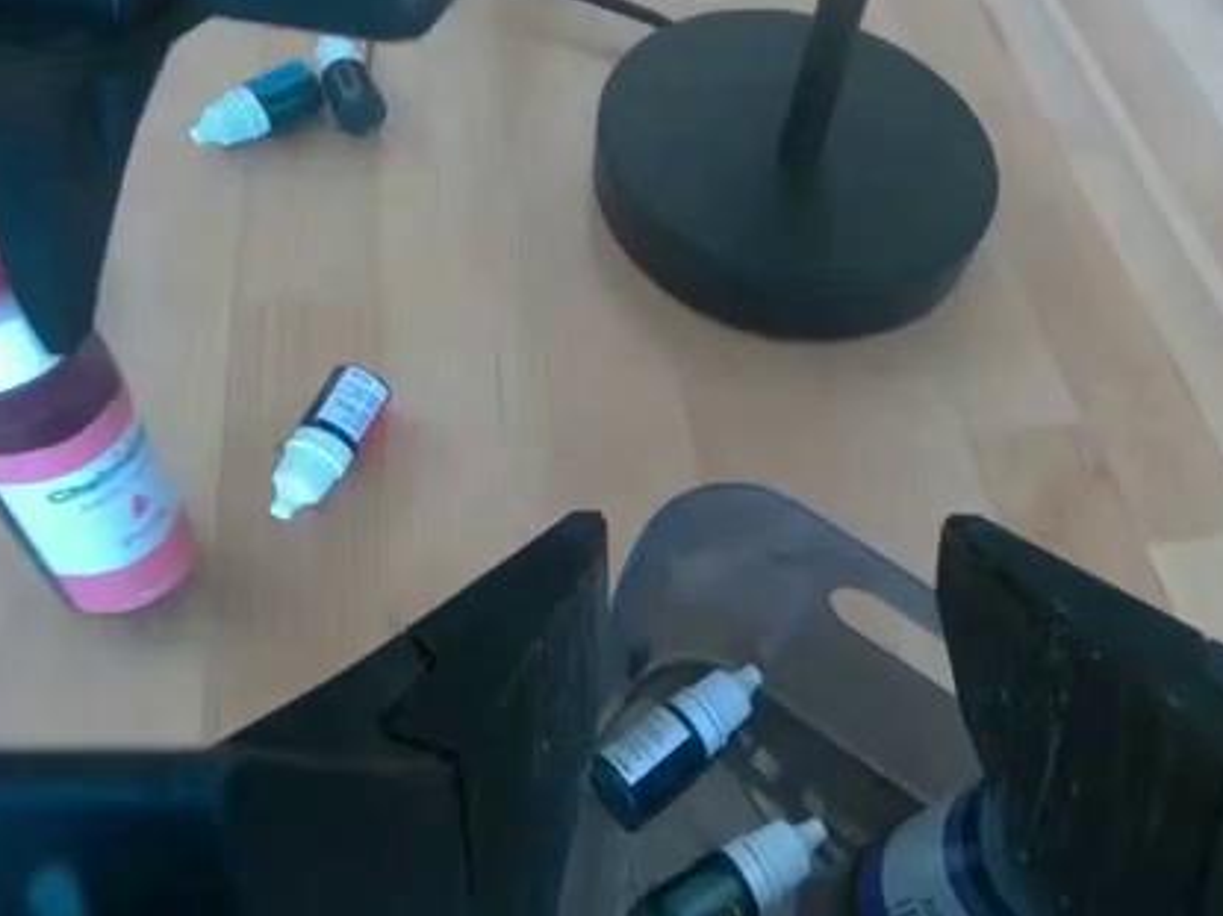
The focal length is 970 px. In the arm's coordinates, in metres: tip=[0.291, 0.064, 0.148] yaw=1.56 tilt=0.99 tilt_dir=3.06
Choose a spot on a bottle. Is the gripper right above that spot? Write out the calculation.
Bottle: pixel (25, 407)
Spot straight below the gripper: (668, 856)
Offset right in the image ~ -0.134 m
Offset up in the image ~ 0.060 m
Image right, in the arm's axes = (cos(yaw), sin(yaw)) = (cos(1.56), sin(1.56)) = (0.011, 1.000)
Image up, in the arm's axes = (-sin(yaw), cos(yaw)) = (-1.000, 0.011)
Move = offset right * image right + offset up * image up = -0.134 * (0.011, 1.000) + 0.060 * (-1.000, 0.011) = (-0.061, -0.133) m
Goal = tip + move = (0.291, 0.064) + (-0.061, -0.133) = (0.230, -0.069) m
Distance to move = sqrt((-0.061)**2 + (-0.133)**2) = 0.146 m
Lined up (within 0.02 m)? 0.146 >= 0.02, so no
